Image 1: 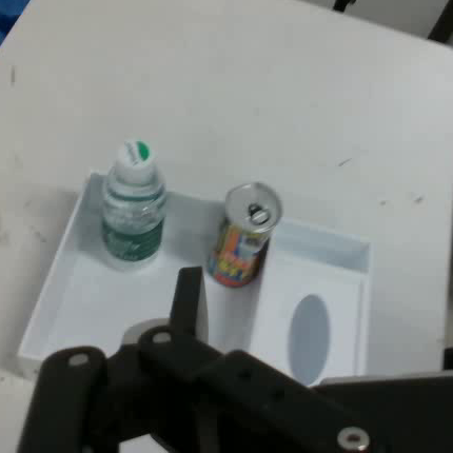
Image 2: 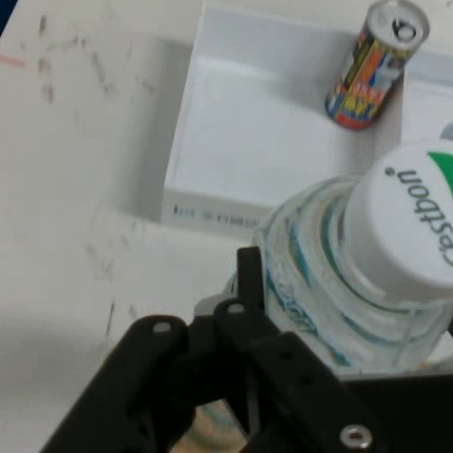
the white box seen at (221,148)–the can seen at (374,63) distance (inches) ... 6.3
